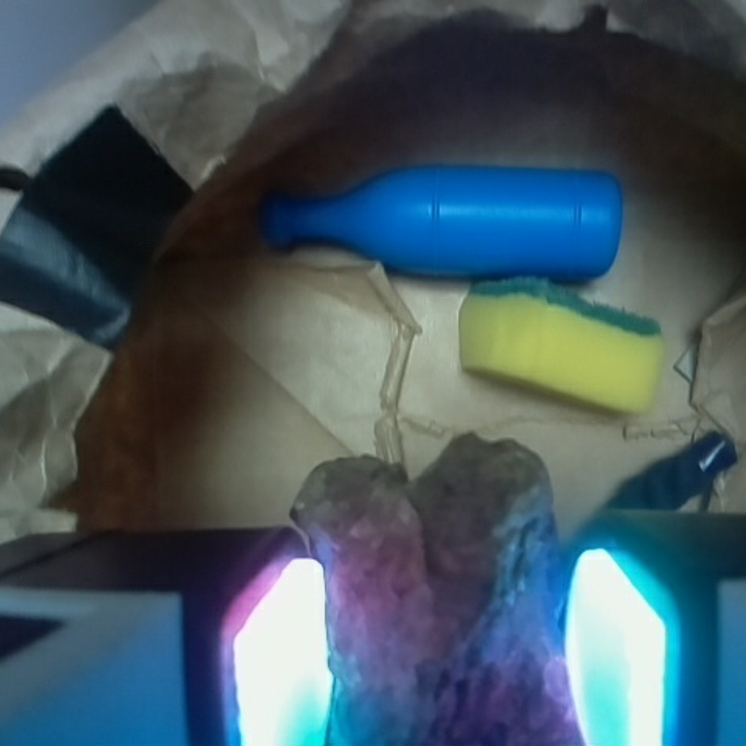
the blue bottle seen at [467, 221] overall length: 11.3 cm
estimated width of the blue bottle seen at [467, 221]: 3.3 cm
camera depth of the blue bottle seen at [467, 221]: 15.6 cm
